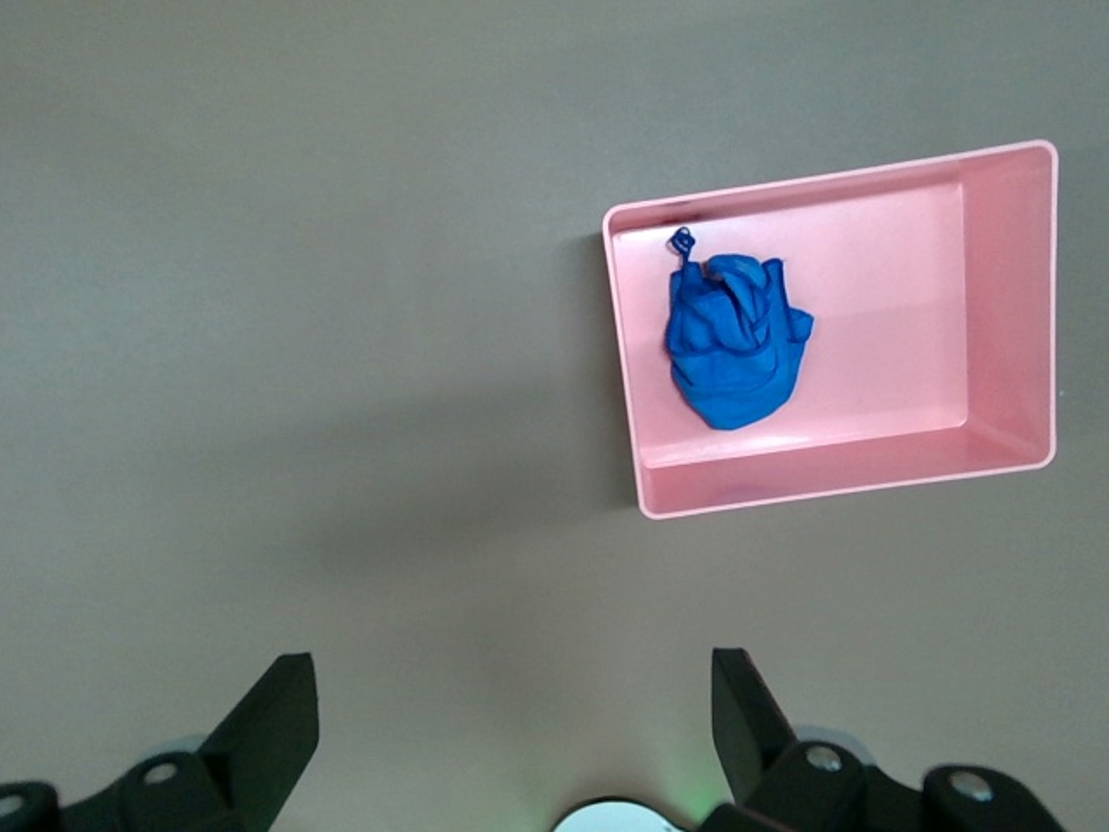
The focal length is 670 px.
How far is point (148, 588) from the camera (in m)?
0.668
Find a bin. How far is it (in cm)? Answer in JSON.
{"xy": [1014, 312], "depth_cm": 52.5}
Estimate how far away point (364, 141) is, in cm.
57.0
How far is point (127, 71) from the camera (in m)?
0.563
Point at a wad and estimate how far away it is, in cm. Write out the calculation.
Location: (735, 338)
Edges: (734, 429), (741, 254)
Size in pixels = sqrt((741 - 734)**2 + (429 - 254)**2) = 175 px
True size ~ 15.3 cm
Depth = focal length * true size / size in pixels = 670 * 15.3 / 175 = 58.6 cm
